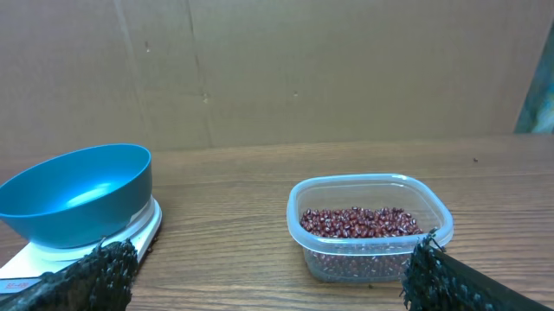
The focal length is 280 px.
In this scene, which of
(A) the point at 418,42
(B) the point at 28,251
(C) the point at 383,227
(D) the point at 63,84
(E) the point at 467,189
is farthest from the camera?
(D) the point at 63,84

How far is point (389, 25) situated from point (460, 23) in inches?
5.09

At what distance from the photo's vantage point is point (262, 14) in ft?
1.707

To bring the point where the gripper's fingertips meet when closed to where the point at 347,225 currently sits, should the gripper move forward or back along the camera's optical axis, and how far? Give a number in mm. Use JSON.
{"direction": "forward", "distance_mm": 216}

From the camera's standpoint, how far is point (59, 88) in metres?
0.599

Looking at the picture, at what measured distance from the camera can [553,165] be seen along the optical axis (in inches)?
18.67

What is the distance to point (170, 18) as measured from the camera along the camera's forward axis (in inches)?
20.86

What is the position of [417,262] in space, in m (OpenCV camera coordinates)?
(0.047, 0.035, 0.091)

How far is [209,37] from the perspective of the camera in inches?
21.33

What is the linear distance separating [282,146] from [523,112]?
50.9 centimetres

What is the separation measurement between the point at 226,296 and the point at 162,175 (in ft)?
1.039

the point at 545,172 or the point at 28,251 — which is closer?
the point at 28,251

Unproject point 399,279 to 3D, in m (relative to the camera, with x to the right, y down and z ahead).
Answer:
(0.127, 0.128, 0.284)

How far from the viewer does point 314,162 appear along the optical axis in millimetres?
543

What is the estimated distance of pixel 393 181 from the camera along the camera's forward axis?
13.35 inches

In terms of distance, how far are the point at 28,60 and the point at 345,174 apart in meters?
0.678

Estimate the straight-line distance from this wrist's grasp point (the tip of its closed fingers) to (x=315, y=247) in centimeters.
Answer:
17.3

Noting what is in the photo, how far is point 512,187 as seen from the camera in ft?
1.397

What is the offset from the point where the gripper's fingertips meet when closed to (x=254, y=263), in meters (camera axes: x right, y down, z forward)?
(-0.023, 0.094, 0.233)

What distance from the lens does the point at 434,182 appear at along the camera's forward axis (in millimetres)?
453

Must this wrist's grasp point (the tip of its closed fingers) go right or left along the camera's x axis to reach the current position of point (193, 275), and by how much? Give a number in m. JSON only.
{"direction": "left", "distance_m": 0.092}

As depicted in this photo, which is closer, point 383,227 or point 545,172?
point 383,227

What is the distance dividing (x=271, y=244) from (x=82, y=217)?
0.210m

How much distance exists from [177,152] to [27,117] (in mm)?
352

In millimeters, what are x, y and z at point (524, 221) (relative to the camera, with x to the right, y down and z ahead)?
(321, 87, 359)

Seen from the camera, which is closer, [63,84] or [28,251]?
[28,251]

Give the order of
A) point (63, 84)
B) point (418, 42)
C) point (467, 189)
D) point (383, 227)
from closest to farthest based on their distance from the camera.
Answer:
point (383, 227) < point (467, 189) < point (418, 42) < point (63, 84)
